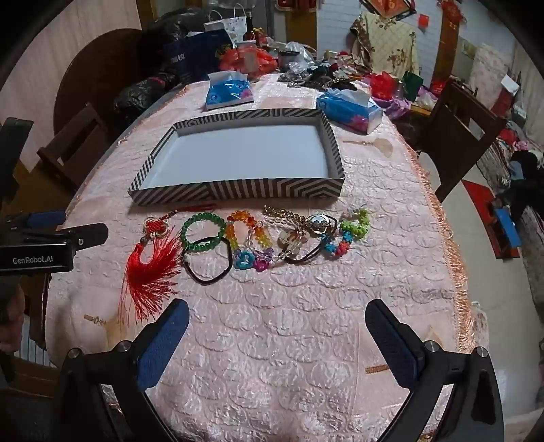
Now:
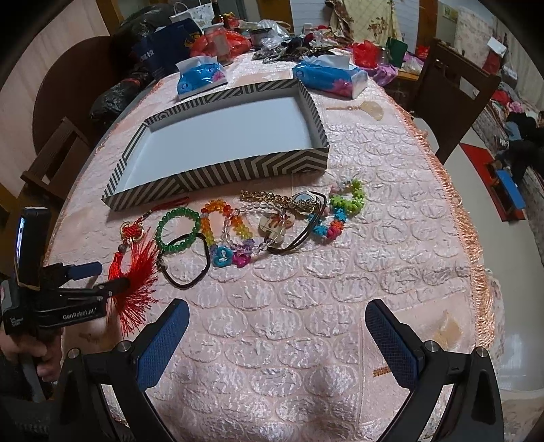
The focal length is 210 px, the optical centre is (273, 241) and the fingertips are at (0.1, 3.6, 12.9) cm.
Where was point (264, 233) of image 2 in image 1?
[283, 245]
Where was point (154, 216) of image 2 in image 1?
[180, 216]
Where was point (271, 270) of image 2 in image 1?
[286, 277]
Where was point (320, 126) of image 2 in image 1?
[338, 159]
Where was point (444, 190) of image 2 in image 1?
[437, 224]
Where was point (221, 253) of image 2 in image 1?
[244, 257]
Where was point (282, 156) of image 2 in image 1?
[304, 181]
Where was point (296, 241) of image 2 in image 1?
[309, 255]
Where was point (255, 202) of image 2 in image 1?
[276, 217]
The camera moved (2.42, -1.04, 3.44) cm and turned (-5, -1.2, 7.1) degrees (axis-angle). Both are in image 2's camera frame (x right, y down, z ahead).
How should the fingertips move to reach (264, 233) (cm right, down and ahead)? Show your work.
Match in image 1: (283, 245)
Lens distortion: small
With the camera's turn undone = (283, 245) rotated by (5, 1.2, -7.1) degrees = (287, 225)
Disparity in x = 287 - 264 = 23 px
Pixels from centre = 287 - 273 = 14 px
Depth = (focal length * move right - pixels from centre * move ahead) / disparity = (210 * 2.42 - 14 * 3.44) / 23 = (508.2 - 48.16) / 23 = 460.04 / 23 = 20.0 cm
Right of the camera = (x - centre x) * depth / focal length = (264 - 273) * 20.0 / 210 = -0.9 cm
Down from the camera = (y - centre y) * depth / focal length = (233 - 241) * 20.0 / 210 = -0.8 cm
From the fingertips = (right, down, depth) - fingertips = (-0.9, -0.8, 20.0) - (0.1, 3.6, 12.9) = (-1.0, -4.4, 7.1) cm
Would the fingertips close on that exact spot? no
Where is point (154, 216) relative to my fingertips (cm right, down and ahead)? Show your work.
Match in image 1: (180, 216)
Lens distortion: too large to triangulate
Estimated depth ~ 24.7 cm
Right of the camera ~ -15.9 cm
Down from the camera ~ -3.3 cm
From the fingertips = (right, down, depth) - fingertips = (-15.9, -3.3, 24.7) - (0.1, 3.6, 12.9) = (-16.0, -6.9, 11.8) cm
Would the fingertips close on that exact spot? no
